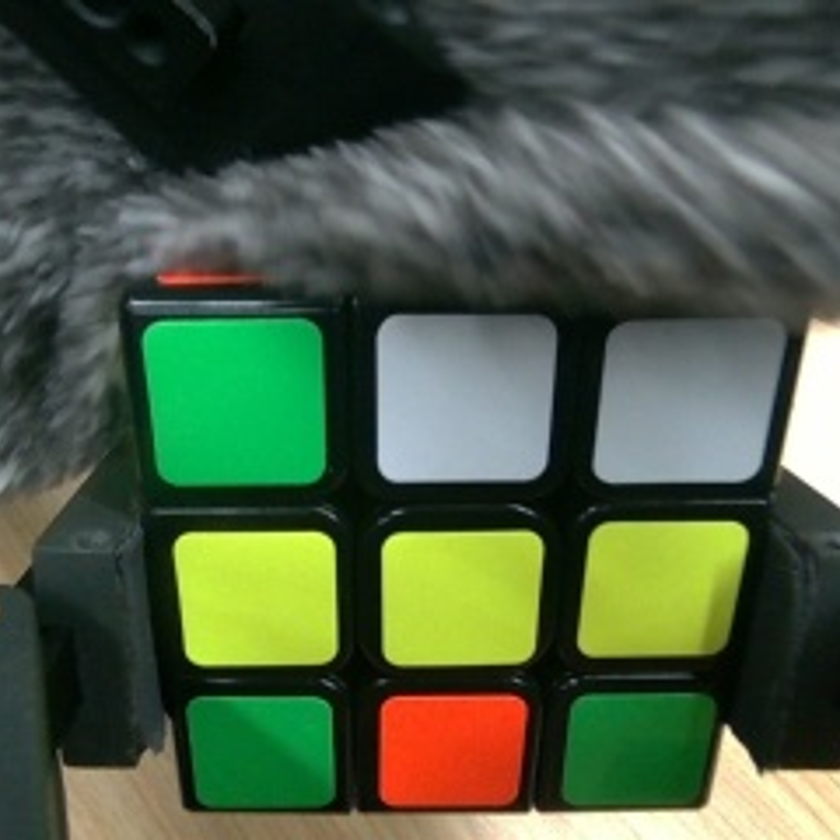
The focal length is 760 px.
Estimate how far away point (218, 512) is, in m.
0.070
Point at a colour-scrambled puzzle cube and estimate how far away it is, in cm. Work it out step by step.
Location: (460, 488)
Endpoints: (148, 542), (752, 581)
Size in the image = sqrt((752 - 148)**2 + (581 - 542)**2) = 605 px
Actual size ~ 5.8 cm
Distance from the camera = focal length * actual size / size in the image = 760 * 5.8 / 605 = 7.3 cm
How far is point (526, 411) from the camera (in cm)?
6.7
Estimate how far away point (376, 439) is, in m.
0.068
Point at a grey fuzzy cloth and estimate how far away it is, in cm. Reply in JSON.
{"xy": [582, 187], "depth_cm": 7.0}
